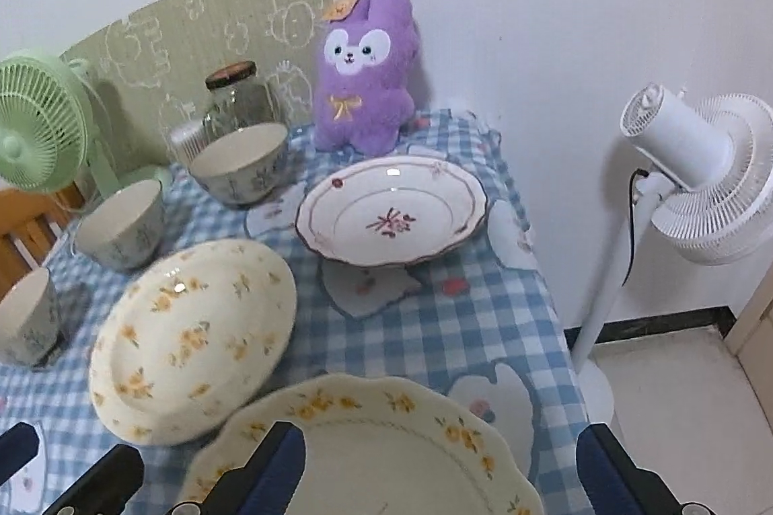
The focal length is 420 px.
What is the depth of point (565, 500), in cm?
22.6
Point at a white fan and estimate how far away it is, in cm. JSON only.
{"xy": [720, 189], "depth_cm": 45.6}
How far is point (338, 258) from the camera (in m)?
0.323
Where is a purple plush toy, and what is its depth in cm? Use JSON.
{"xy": [362, 101], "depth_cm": 44.4}
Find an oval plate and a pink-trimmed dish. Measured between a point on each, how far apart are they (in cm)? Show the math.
Oval plate: at (190, 341), depth ≈ 31.1 cm
Pink-trimmed dish: at (399, 210), depth ≈ 40.5 cm
Difference across the image ≈ 21.6 cm
Depth difference = 40.5 − 31.1 = 9.4 cm
Straight-line distance = √(difference across the image² + depth difference²) = √(21.6² + 9.4²) = 23.6 cm
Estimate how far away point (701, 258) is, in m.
0.510
